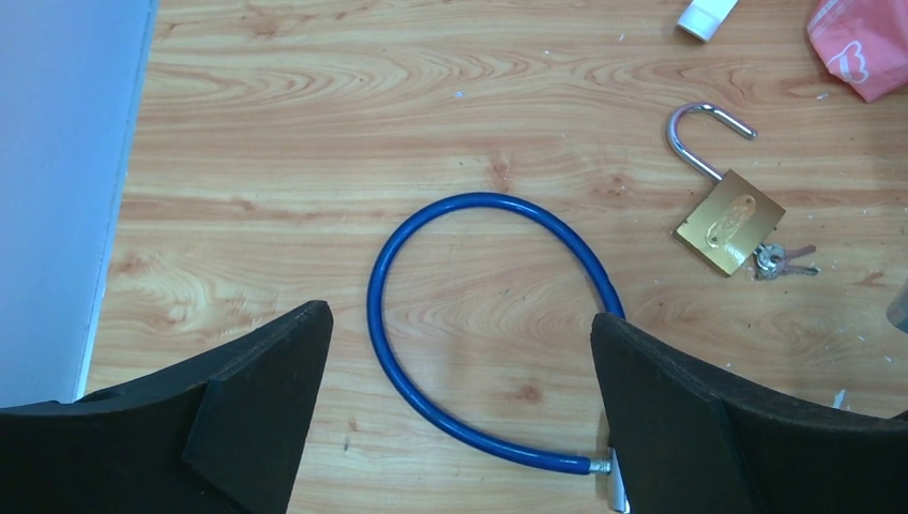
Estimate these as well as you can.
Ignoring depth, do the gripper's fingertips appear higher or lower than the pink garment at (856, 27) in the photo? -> Lower
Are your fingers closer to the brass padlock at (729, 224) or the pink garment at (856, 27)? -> The brass padlock
